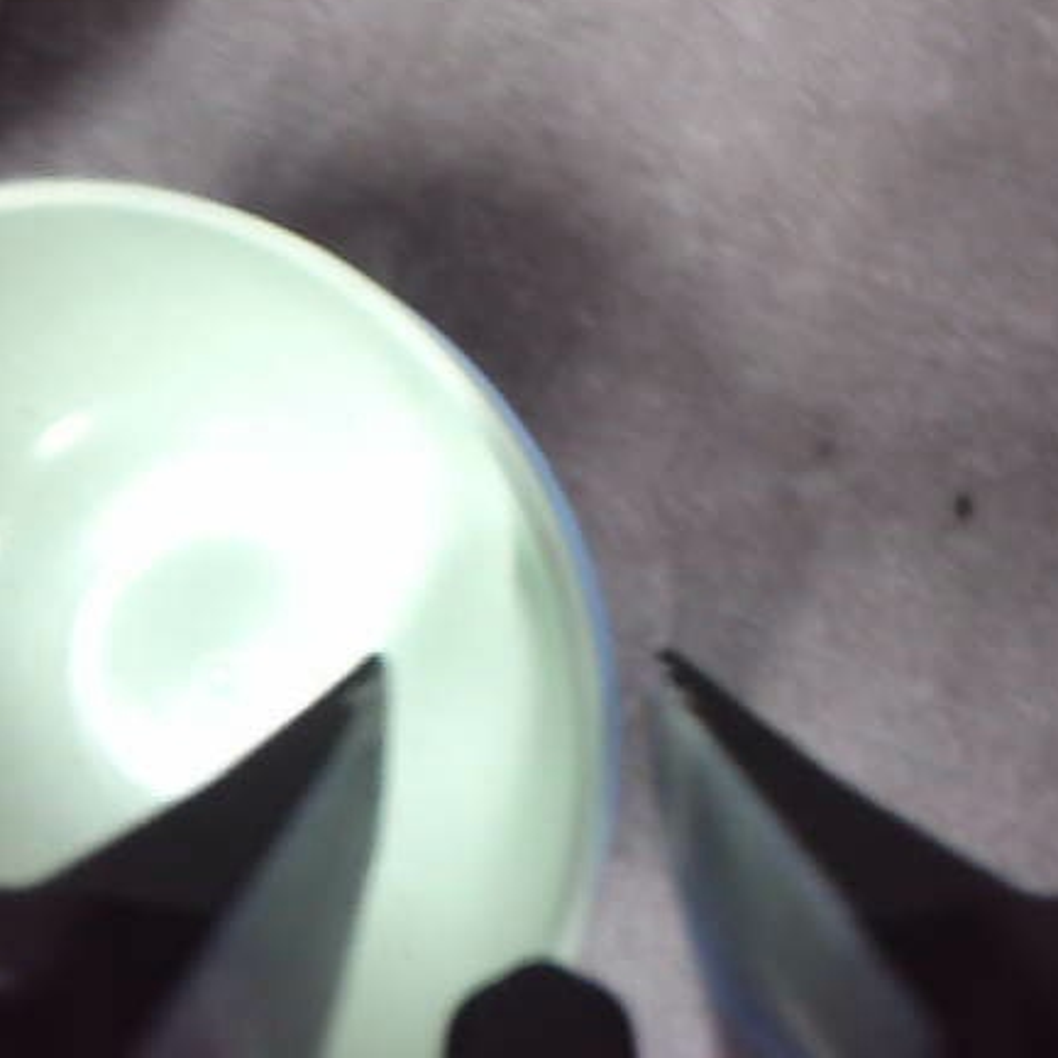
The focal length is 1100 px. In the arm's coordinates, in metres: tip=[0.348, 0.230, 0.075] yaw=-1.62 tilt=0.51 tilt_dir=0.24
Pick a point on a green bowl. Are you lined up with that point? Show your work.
Green bowl: pixel (98, 465)
Spot straight below the gripper: (549, 666)
Gap right in the picture ≈ -0.082 m
Gap up in the picture ≈ 0.032 m
Picture right, in the arm's axes = (cos(yaw), sin(yaw)) = (cos(-1.62), sin(-1.62)) = (-0.049, -0.999)
Picture up, in the arm's axes = (-sin(yaw), cos(yaw)) = (0.999, -0.049)
Move = gap right · picture right + gap up · picture up = -0.082 · (-0.049, -0.999) + 0.032 · (0.999, -0.049) = (0.036, 0.080) m
Target = tip + move = (0.348, 0.230) + (0.036, 0.080) = (0.384, 0.310) m
Distance to move = √(0.036² + 0.080²) = 0.088 m
Lined up (within 0.02 m)? 0.088 ≥ 0.02, so no
